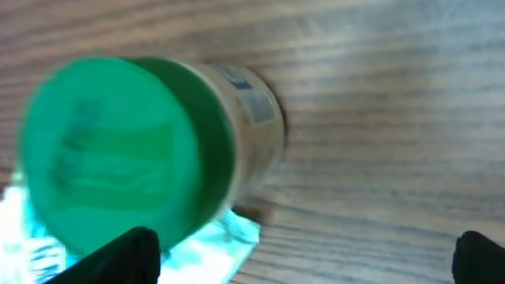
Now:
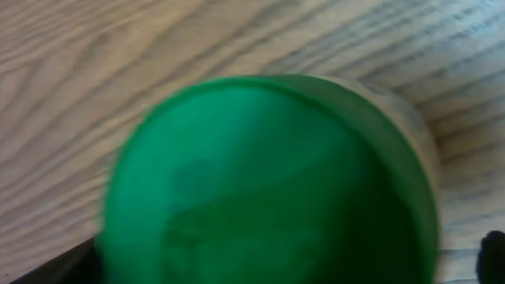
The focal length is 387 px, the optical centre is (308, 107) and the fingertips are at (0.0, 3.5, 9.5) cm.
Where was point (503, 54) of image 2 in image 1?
[349, 83]
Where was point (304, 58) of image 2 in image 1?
[216, 39]
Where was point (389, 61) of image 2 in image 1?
[273, 61]
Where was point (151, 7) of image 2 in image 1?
out of view
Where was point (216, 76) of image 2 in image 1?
[146, 28]
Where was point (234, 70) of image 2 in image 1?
[161, 29]
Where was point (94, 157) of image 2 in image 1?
[30, 57]
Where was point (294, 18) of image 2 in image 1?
[216, 5]
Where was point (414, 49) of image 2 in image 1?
[293, 58]
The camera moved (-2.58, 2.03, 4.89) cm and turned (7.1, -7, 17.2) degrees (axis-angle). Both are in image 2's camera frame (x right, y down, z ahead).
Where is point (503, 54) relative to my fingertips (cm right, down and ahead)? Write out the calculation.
In image 1: (349, 83)
Lens distortion: small
With the camera's turn undone = (349, 83) rotated by (-7.1, 7, -17.2) degrees = (395, 112)
Shift in x = 395 − 503 = -108 px
Pixels from centre = 395 − 308 = 87 px
Depth = (focal length × move right − pixels from centre × move ahead) ÷ shift = (387 × (-2.58) − 87 × 4.89) ÷ (-108) = (-998.46 − 425.43) ÷ (-108) = -1423.89 ÷ (-108) = 13.2 cm
Right of the camera = (x − centre x) × depth ÷ focal length = (503 − 308) × 13.2 ÷ 387 = 6.7 cm
Down from the camera = (y − centre y) × depth ÷ focal length = (54 − 107) × 13.2 ÷ 387 = -1.8 cm
Offset = (right, down, depth) − fingertips = (6.7, -1.8, 13.2) − (0.0, 3.5, 9.5) = (6.7, -5.3, 3.7) cm
Between the fingers? no
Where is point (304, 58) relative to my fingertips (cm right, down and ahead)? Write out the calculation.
In image 1: (216, 39)
Lens distortion: small
With the camera's turn undone = (216, 39) rotated by (-7.1, 7, -17.2) degrees = (256, 110)
Shift in y = 110 − 58 = 52 px
Pixels from centre = 110 − 107 = 3 px
Depth = (focal length × move down − pixels from centre × move ahead) ÷ shift = (387 × 2.03 − 3 × 4.89) ÷ 52 = (785.61 − 14.67) ÷ 52 = 770.94 ÷ 52 = 14.8 cm
Right of the camera = (x − centre x) × depth ÷ focal length = (304 − 308) × 14.8 ÷ 387 = -0.2 cm
Down from the camera = (y − centre y) × depth ÷ focal length = (58 − 107) × 14.8 ÷ 387 = -1.9 cm
Offset = (right, down, depth) − fingertips = (-0.2, -1.9, 14.8) − (0.0, 3.5, 9.5) = (-0.2, -5.4, 5.3) cm
Between the fingers? no
